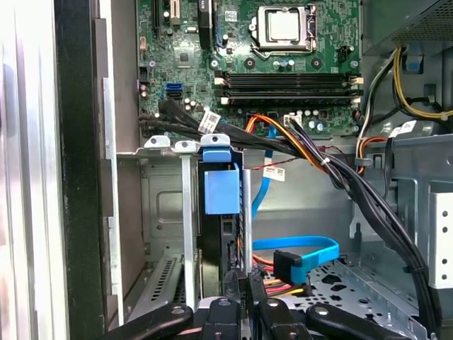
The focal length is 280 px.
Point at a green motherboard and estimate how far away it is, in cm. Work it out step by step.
Pixel: (172, 54)
Edge pixels: (139, 68), (359, 68)
Span in pixels = 359 − 139 = 220 px
Physical span ≈ 24.2 cm
Distance from the camera = focal length × physical span ÷ span in pixels = 280 × 24.2 ÷ 220 = 30.8 cm
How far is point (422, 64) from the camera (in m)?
0.328
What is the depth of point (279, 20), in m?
0.302
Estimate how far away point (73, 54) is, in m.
0.144
